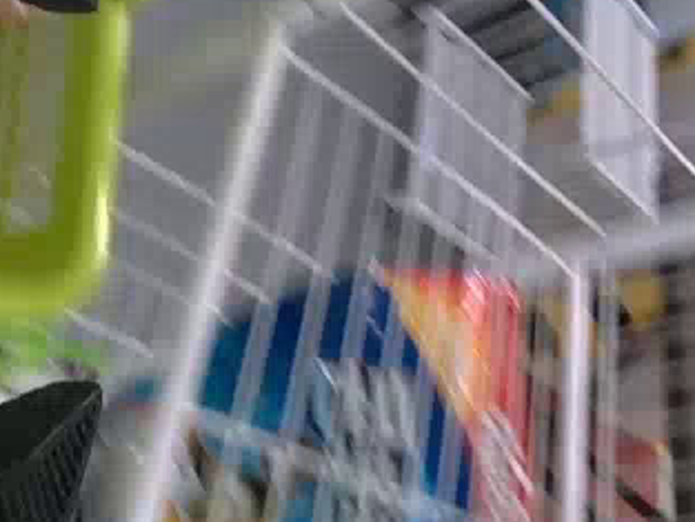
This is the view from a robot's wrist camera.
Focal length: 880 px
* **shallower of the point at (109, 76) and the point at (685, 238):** point at (109, 76)
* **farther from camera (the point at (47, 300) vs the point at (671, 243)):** point at (671, 243)
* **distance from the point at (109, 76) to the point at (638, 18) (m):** 1.792
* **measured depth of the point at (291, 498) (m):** 0.442
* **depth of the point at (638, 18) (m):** 1.876
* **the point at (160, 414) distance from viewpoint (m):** 0.306
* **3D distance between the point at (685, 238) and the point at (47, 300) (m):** 0.347
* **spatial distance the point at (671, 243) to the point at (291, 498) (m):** 0.252
